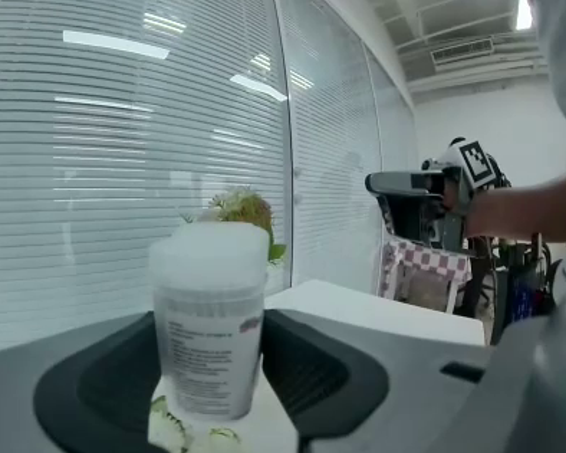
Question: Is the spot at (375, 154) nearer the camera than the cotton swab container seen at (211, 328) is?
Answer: No

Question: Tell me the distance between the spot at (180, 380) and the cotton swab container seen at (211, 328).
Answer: approx 33 mm

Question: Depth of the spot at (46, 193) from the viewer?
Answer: That's 250 mm.

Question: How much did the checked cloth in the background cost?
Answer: Can't tell from the photo.

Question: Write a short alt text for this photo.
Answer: A gripper holds a white-lidded container with printed text in a room with glass walls and blinds.

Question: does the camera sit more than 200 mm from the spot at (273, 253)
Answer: Yes

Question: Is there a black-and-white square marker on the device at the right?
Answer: Yes, a black-and-white square marker is attached to it.

